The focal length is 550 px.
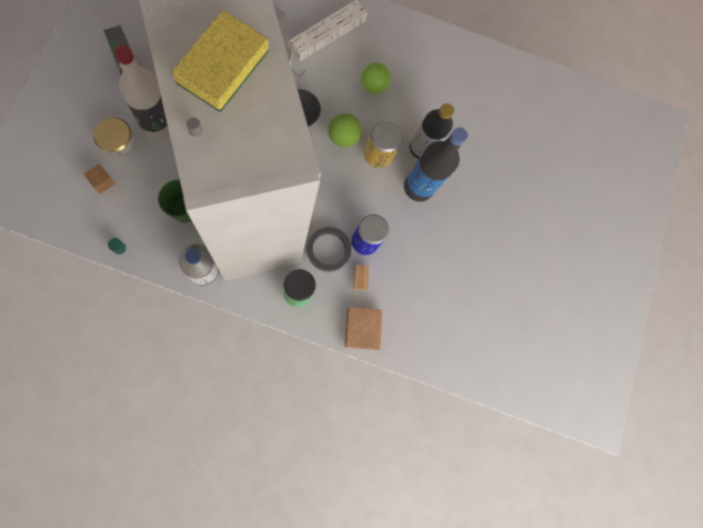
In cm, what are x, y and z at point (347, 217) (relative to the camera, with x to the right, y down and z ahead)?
(-1.0, -11.0, 128.4)

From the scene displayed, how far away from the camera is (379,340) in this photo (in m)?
1.204

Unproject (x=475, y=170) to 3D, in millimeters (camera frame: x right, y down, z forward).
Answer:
(306, -230, 1352)

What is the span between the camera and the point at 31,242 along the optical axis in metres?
1.762

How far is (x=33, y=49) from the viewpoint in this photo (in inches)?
74.27

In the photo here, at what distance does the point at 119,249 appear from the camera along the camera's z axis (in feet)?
3.817

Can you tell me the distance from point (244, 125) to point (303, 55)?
699 mm

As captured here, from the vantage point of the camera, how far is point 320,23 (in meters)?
1.332

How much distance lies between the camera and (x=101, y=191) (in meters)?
1.210

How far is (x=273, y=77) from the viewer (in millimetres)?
730

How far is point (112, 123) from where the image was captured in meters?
1.214

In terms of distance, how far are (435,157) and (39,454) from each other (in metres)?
1.481

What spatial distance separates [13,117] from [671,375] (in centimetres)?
216.6

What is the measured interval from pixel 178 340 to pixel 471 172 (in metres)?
1.067

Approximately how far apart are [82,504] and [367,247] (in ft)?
4.012

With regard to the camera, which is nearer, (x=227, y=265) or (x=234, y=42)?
(x=234, y=42)

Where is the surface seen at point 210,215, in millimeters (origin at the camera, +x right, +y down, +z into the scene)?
(-189, -65, 723)

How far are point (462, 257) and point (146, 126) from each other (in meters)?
0.785

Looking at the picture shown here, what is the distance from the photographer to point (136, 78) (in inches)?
40.71
